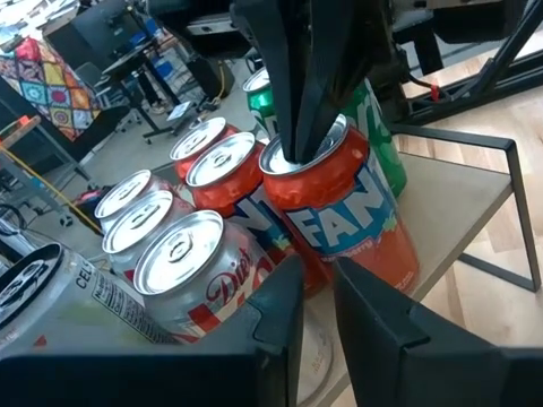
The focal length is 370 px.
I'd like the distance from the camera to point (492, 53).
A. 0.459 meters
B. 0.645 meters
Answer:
B
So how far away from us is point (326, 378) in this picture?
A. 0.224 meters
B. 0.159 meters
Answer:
A
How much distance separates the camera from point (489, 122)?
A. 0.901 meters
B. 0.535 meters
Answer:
B
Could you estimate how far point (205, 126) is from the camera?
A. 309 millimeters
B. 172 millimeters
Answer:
A
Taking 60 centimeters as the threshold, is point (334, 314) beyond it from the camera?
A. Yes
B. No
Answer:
B
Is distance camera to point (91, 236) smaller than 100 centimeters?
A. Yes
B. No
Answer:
B
